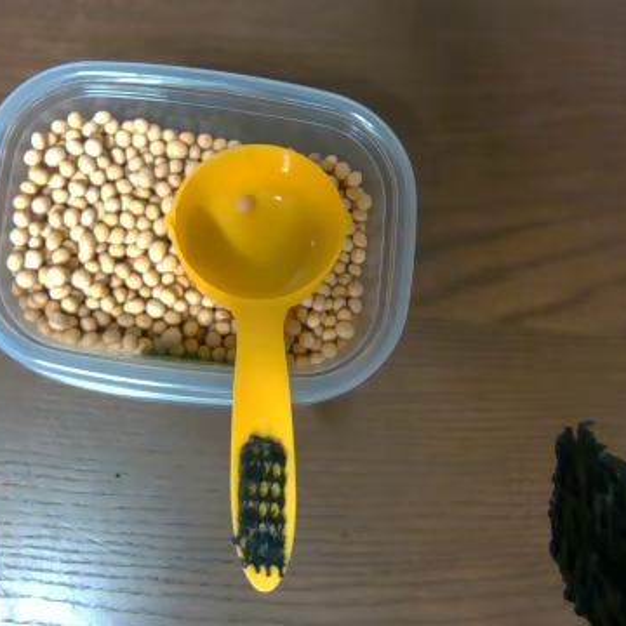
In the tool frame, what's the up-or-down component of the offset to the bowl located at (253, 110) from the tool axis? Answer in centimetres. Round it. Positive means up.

5

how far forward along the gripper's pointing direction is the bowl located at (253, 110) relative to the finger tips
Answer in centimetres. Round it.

16

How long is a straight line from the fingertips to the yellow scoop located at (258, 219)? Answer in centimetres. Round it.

15

